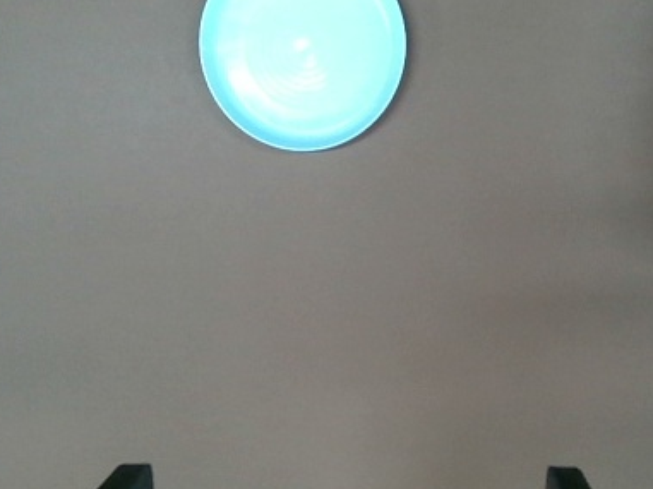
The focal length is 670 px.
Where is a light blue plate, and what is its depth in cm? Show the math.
Location: (304, 23)
Edge pixels: (199, 42), (405, 42)
Apparent size = 405 − 199 = 206 px
Physical size ≈ 18.4 cm
Depth = focal length × physical size / apparent size = 670 × 18.4 / 206 = 59.8 cm
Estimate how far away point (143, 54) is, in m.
0.613
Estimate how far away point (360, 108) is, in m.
0.606
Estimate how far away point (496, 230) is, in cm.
63.2
